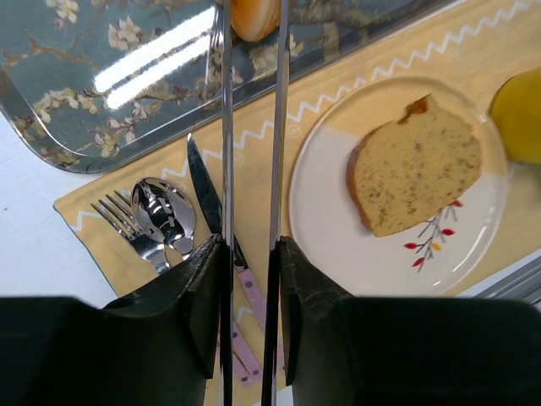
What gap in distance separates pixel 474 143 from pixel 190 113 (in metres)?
0.230

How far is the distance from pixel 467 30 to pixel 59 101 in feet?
1.078

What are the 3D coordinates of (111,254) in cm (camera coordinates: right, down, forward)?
(-12.0, 3.8, 25.9)

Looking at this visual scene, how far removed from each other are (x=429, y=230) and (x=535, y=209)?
0.124 meters

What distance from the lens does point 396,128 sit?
255 mm

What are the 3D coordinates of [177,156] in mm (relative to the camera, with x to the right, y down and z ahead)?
(-67, -38, 255)

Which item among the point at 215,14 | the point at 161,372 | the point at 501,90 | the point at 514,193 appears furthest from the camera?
the point at 514,193

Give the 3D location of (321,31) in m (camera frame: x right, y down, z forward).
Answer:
(0.045, -0.135, 0.256)

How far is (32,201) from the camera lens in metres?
0.244

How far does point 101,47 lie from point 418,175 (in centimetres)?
25.6

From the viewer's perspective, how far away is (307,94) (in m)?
0.265

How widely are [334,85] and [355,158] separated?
63mm

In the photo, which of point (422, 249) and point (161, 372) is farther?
point (422, 249)

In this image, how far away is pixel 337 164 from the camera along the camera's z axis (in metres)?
0.279

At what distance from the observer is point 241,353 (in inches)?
11.65

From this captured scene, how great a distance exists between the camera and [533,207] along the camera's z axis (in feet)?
1.082

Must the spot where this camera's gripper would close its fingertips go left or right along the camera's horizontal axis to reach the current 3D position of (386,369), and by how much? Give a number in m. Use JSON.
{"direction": "right", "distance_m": 0.017}

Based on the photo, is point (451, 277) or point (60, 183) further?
point (451, 277)

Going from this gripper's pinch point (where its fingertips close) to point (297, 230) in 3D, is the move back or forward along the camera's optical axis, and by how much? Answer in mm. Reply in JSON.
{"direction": "forward", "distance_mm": 132}

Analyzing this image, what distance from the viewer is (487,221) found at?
0.315 m

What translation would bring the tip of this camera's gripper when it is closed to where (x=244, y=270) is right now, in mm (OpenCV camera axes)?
(-11, 37, 132)

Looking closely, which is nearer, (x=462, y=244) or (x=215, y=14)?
(x=215, y=14)

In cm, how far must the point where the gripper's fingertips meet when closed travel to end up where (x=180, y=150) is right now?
13.4

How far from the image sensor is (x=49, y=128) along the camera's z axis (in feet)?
0.767

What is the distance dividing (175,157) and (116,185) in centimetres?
4.8

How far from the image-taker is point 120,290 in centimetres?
26.6

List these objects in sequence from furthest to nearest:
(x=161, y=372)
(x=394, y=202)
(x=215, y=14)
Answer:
1. (x=394, y=202)
2. (x=215, y=14)
3. (x=161, y=372)
